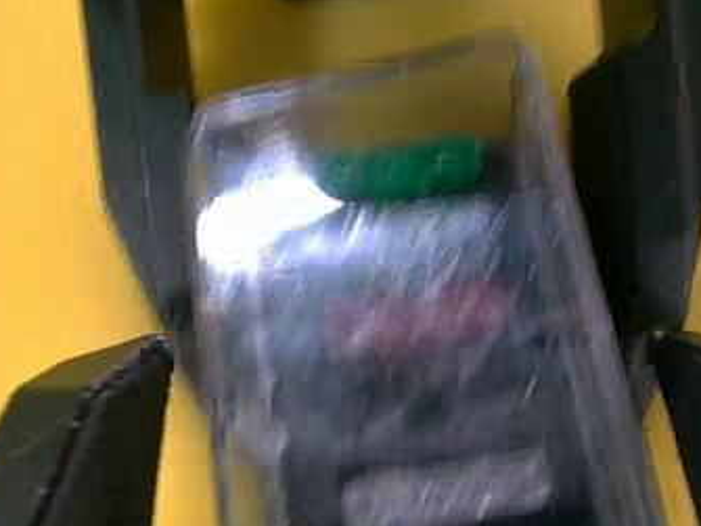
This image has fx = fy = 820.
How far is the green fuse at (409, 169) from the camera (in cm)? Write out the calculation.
Real span: about 2.0 cm
Edges: (316, 180), (483, 162)
Apparent span = sqrt((483 - 316)^2 + (180 - 162)^2) = 168 px
Distance = focal length * real span / apparent span = 820 * 2.0 / 168 = 9.8 cm
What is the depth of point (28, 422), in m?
0.075
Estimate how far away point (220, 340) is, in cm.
9.6
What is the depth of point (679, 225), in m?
0.102
